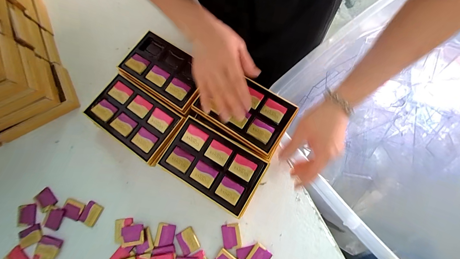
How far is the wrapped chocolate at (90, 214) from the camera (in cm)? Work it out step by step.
Opposite edges: (97, 203), (84, 224)
Actual size ≈ 4.7 cm
Apparent size = sqrt((97 - 84)^2 + (224 - 203)^2) = 25 px
Focal length ≈ 210 px
Distance from the camera = focal length * actual size / apparent size = 210 * 4.7 / 25 = 39.5 cm
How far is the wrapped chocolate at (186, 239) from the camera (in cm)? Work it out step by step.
Opposite edges: (182, 230), (193, 252)
Actual size ≈ 4.4 cm
Apparent size = sqrt((193 - 182)^2 + (252 - 230)^2) = 25 px
Distance from the camera = focal length * actual size / apparent size = 210 * 4.4 / 25 = 37.0 cm
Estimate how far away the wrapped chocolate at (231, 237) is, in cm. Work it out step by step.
Opposite edges: (227, 223), (230, 249)
Actual size ≈ 4.6 cm
Apparent size = sqrt((230 - 227)^2 + (249 - 223)^2) = 26 px
Distance from the camera = focal length * actual size / apparent size = 210 * 4.6 / 26 = 37.2 cm
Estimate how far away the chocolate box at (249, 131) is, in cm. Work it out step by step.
Opposite edges: (195, 99), (277, 146)
Actual size ≈ 17.2 cm
Apparent size = sqrt((277 - 195)^2 + (146 - 99)^2) = 95 px
Distance from the camera = focal length * actual size / apparent size = 210 * 17.2 / 95 = 38.0 cm
